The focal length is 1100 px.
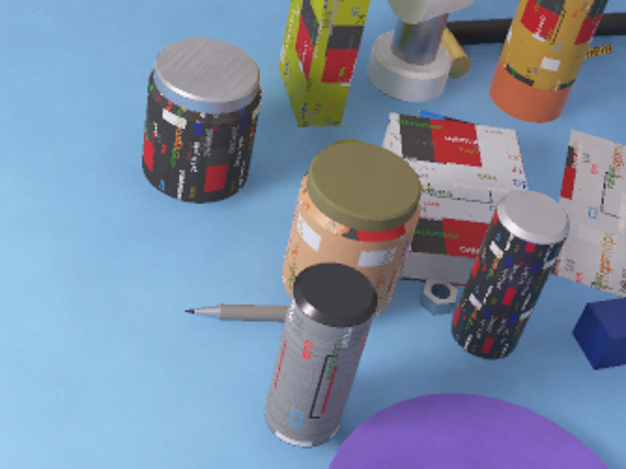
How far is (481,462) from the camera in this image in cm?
75.8

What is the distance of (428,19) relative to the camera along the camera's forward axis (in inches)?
39.32

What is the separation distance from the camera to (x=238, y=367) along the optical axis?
788 mm

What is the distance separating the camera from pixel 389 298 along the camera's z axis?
836 millimetres

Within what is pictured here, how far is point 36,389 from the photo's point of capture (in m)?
0.75

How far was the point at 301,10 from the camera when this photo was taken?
38.03 inches

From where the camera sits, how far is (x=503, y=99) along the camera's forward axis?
1.06 metres

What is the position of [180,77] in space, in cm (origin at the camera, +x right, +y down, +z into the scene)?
(-9.9, -11.8, 83.7)

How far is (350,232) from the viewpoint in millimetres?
766

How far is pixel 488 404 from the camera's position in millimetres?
781
